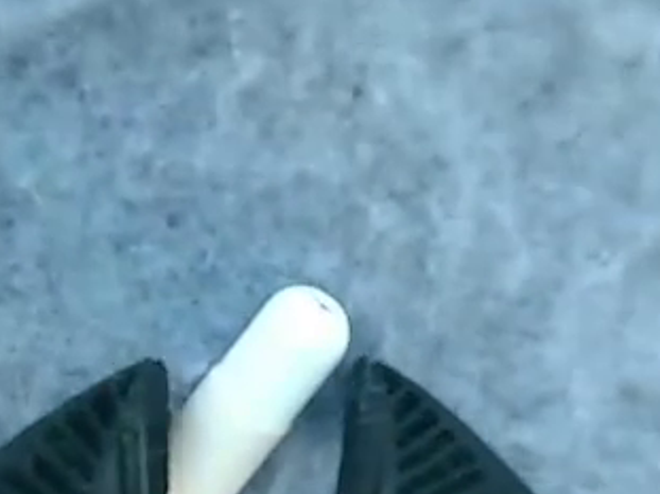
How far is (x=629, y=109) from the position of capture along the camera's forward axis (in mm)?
112

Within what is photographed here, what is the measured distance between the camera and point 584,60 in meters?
0.11

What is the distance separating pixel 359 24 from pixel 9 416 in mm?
71

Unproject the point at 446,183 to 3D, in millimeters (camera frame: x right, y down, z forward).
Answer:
(14, -8, 116)

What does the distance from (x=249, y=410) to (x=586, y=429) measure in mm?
42

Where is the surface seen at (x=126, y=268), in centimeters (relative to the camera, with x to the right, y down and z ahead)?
(-2.6, 0.3, 12.2)

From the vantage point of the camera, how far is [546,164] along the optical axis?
11.4cm

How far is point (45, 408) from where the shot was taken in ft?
0.42

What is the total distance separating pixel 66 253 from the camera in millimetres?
122

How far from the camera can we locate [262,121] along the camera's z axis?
11.5 cm

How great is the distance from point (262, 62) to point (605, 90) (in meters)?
0.04

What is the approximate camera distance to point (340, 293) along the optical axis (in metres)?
0.12

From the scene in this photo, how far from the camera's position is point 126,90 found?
4.56 inches

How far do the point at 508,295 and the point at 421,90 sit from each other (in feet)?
0.09

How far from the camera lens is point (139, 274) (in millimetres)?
122

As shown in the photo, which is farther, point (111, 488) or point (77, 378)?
point (77, 378)

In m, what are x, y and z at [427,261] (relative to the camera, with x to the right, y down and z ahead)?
(0.012, 0.002, 0.119)
